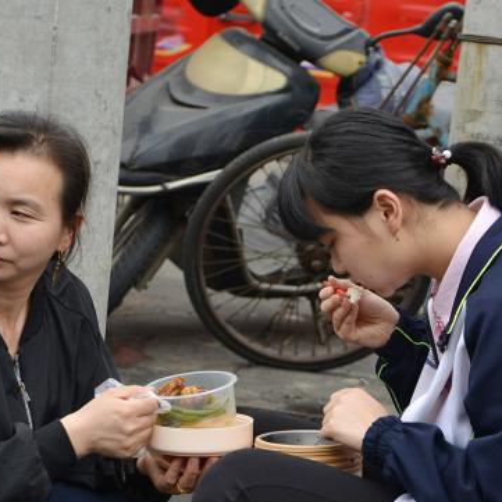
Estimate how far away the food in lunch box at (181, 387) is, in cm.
308.2
